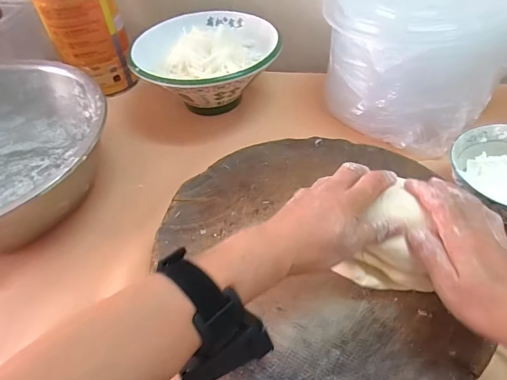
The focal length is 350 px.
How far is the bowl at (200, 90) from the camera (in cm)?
57.5
